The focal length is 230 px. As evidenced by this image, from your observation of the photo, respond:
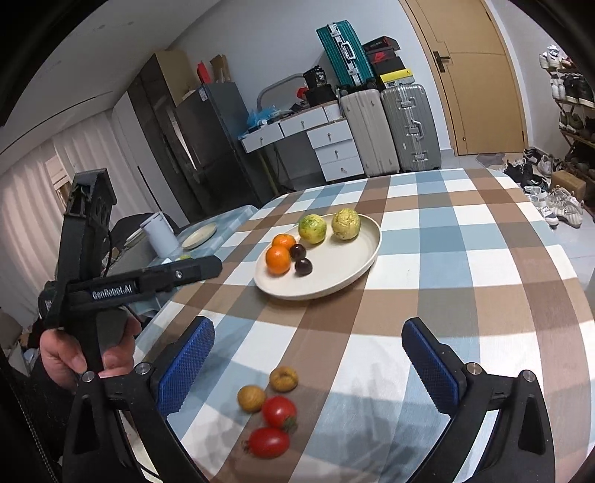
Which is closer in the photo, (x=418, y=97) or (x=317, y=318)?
(x=317, y=318)

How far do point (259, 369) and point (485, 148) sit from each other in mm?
2588

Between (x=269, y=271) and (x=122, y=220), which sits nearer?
(x=269, y=271)

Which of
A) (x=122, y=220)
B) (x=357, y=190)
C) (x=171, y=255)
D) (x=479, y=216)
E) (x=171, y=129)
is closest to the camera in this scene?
(x=479, y=216)

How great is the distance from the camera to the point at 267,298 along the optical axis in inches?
13.02

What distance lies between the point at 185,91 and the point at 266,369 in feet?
9.70

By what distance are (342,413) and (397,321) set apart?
109 millimetres

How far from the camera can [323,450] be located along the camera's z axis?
0.448ft

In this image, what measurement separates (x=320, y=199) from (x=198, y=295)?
14.95 inches

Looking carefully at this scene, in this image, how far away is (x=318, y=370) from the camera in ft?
0.68

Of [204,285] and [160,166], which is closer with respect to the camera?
[204,285]

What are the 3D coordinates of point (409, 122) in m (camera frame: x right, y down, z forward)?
(0.762, -1.008, 1.370)

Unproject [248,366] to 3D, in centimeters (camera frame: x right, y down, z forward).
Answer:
(-6.9, 12.7, 23.8)

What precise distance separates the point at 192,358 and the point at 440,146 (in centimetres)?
245.4

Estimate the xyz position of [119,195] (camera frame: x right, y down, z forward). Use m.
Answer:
(-2.843, -0.929, 2.466)

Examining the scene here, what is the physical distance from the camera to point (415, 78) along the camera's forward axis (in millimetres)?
1428

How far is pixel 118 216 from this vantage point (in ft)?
8.20

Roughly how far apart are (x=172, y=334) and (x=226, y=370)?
172mm

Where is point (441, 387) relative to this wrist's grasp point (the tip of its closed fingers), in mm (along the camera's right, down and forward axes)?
(49, 13, -65)

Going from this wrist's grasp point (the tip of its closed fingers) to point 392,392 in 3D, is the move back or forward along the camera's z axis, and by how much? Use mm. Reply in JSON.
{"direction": "forward", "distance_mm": 32}

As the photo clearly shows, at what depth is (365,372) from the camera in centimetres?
18.8

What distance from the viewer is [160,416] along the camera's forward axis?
44 millimetres

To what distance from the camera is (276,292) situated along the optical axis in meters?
0.32

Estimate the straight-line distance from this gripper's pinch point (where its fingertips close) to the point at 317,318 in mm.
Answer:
142

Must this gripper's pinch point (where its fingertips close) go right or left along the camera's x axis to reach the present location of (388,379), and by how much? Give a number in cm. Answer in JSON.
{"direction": "right", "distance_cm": 7.0}

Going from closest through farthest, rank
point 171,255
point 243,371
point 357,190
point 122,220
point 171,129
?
point 243,371, point 357,190, point 171,255, point 122,220, point 171,129

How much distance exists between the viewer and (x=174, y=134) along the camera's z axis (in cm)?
214.0
